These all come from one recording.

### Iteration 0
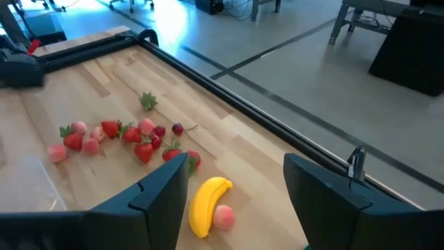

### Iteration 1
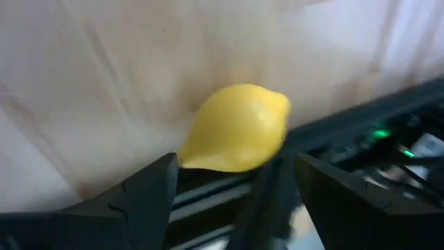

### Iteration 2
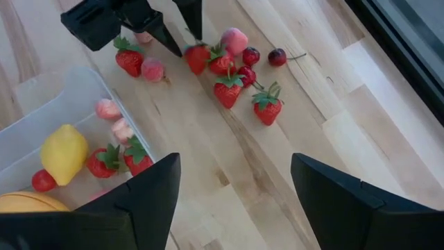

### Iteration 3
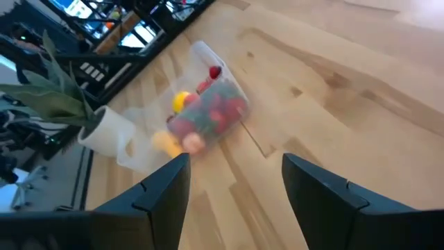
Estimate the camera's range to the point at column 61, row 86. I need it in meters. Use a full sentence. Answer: Seen from the camera, the point at column 61, row 86 lies at a depth of 0.416 m.
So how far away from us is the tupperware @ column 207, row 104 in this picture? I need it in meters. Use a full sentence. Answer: Along the camera's viewing axis, the tupperware @ column 207, row 104 is 0.294 m out.
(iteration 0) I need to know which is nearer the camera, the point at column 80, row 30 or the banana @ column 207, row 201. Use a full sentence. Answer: For the point at column 80, row 30 versus the banana @ column 207, row 201, closer to the camera is the banana @ column 207, row 201.
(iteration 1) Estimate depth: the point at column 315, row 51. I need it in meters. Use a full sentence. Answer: The point at column 315, row 51 lies at roughly 0.134 m from the camera.
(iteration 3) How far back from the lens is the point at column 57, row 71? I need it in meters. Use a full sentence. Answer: The depth of the point at column 57, row 71 is 0.409 m.
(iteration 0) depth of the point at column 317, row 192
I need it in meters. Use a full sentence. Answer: The depth at the point at column 317, row 192 is 0.081 m.
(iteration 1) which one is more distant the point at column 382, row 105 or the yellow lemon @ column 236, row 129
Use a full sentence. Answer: Of the point at column 382, row 105 and the yellow lemon @ column 236, row 129, the one with the larger depth is the point at column 382, row 105.
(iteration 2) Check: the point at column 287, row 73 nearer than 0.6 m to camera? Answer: Yes
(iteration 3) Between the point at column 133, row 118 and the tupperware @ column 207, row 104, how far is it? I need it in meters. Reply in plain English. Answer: Straight-line distance, the tupperware @ column 207, row 104 to the point at column 133, row 118: 0.321 m.
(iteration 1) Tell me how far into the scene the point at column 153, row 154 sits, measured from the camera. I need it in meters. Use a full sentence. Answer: The estimated depth of the point at column 153, row 154 from the camera is 0.139 m.
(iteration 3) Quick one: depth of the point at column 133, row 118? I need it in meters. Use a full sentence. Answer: Seen from the camera, the point at column 133, row 118 lies at a depth of 0.550 m.
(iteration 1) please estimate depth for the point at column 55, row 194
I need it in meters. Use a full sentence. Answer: The photo places the point at column 55, row 194 at a depth of 0.133 m.
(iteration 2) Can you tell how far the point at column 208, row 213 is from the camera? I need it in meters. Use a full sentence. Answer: From where the picture was taken, the point at column 208, row 213 is about 0.258 m away.
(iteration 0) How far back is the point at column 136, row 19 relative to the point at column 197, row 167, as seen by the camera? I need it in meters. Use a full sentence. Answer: The distance from the camera to the point at column 136, row 19 exceeds that to the point at column 197, row 167 by 2.943 m.
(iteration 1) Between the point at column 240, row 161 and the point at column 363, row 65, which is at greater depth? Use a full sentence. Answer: Between the point at column 240, row 161 and the point at column 363, row 65, the greater distance from the camera belongs to the point at column 363, row 65.
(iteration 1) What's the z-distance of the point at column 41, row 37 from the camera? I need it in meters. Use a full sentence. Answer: The camera sees the point at column 41, row 37 at a depth of 0.090 m.
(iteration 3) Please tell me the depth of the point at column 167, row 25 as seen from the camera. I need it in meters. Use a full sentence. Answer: Seen from the camera, the point at column 167, row 25 lies at a depth of 0.682 m.
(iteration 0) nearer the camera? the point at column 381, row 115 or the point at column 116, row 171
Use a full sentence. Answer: Out of the point at column 381, row 115 and the point at column 116, row 171, closest to the camera is the point at column 116, row 171.
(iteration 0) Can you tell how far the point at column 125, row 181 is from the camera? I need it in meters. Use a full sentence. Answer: The point at column 125, row 181 appears at a camera distance of 0.373 m.
